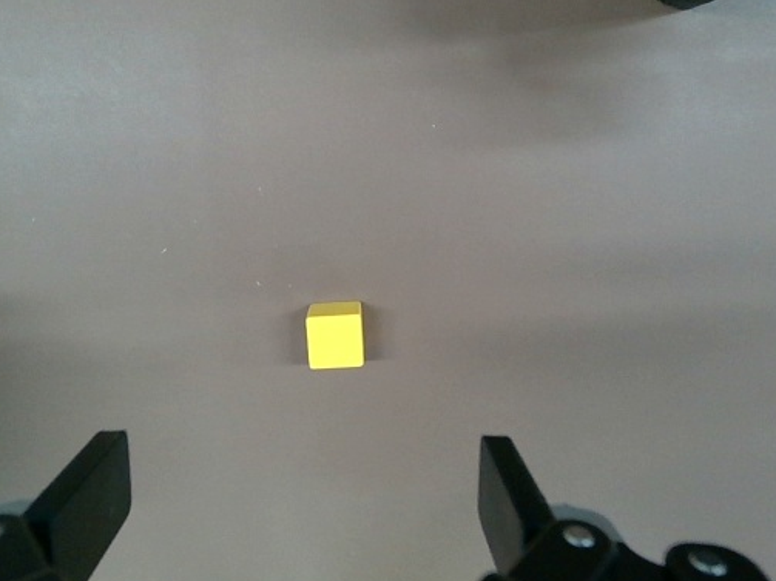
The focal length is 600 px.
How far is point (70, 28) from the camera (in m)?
0.545
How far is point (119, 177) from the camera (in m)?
0.566
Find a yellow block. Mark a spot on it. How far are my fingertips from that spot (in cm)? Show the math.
Where the fingertips would meet: at (310, 450), depth ≈ 16.4 cm
Yellow block: at (334, 324), depth ≈ 52.7 cm
Ahead = object depth - fingertip depth = 52.7 - 16.4 = 36.3 cm
Right of the fingertips ≈ -0.3 cm
Down from the fingertips ≈ 2.0 cm
Total distance = √(ahead² + right² + down²) = √(36.3² + (-0.3)² + 2.0²) = 36.4 cm
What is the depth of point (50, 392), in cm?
60.1
